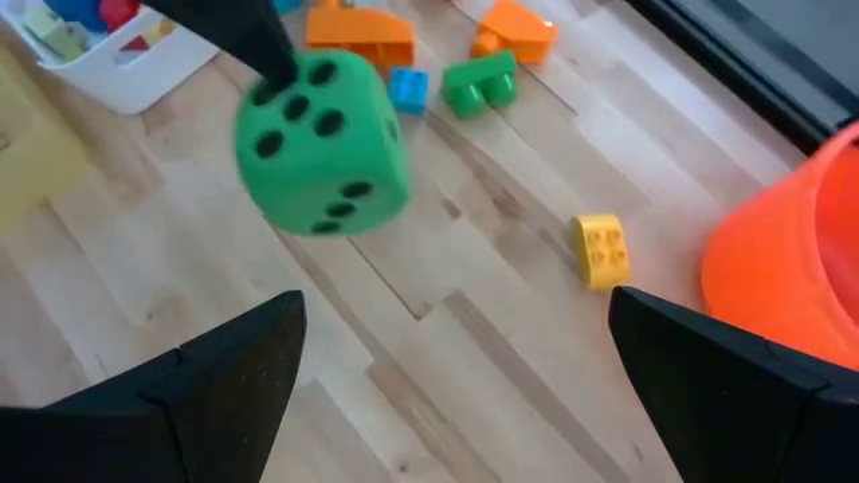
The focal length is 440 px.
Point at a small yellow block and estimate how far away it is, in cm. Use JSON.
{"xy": [597, 230], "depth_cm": 34.8}
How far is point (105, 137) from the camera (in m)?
0.390
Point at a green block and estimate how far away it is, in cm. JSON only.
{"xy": [478, 82], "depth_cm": 37.3}
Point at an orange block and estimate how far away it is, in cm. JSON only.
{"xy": [514, 31], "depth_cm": 38.4}
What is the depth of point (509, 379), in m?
0.338
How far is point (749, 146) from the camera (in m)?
0.390
